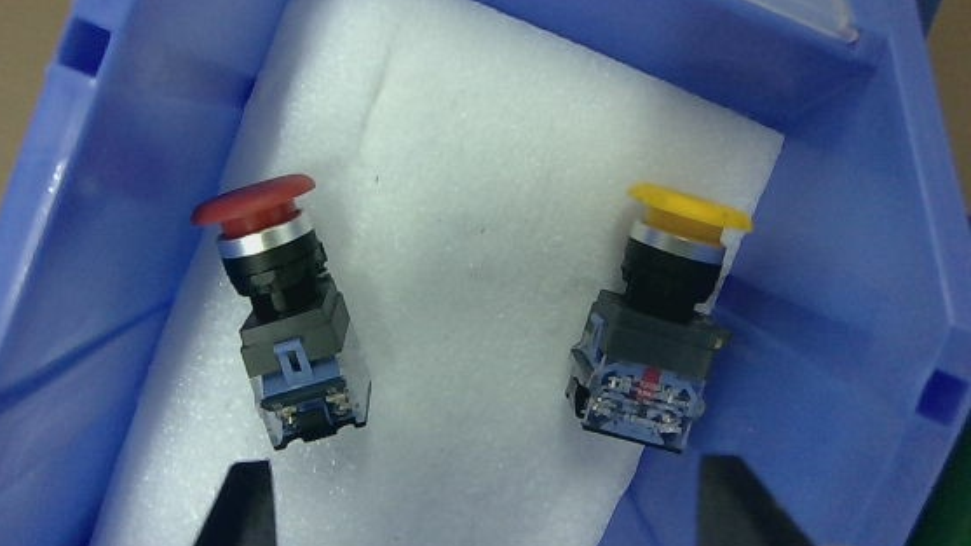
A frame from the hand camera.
Prompt: What 3D move, in the hand's own frame, puts the fingertips on the yellow button @ (661, 325)?
Response: Right by 6.2 centimeters, up by 0.9 centimeters, forward by 8.6 centimeters

Prompt: If you want to line up with the blue bin @ (84, 229), is it a left or a right move?
Response: Left

Prompt: Please say whether the red button @ (283, 307) lies to the right of the robot's hand. True or false?
Response: False

Prompt: If we only count the gripper's forward direction, how far is the blue bin @ (84, 229) from the fingertips?
Response: 3.0 centimeters

